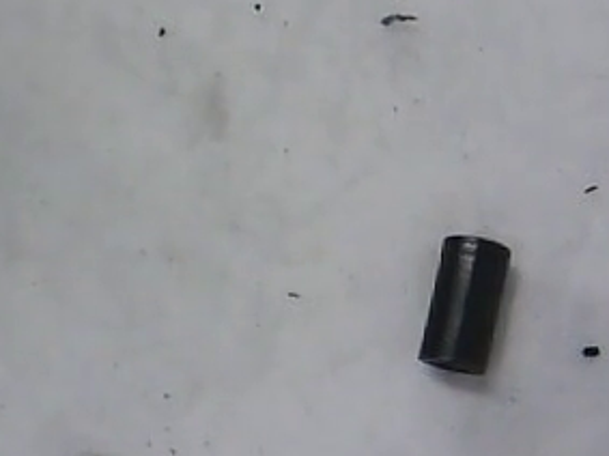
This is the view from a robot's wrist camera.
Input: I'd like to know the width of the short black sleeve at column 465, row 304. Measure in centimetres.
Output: 1.8 centimetres
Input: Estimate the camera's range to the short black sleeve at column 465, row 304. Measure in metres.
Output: 0.276 metres
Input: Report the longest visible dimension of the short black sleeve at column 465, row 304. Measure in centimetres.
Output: 3.6 centimetres
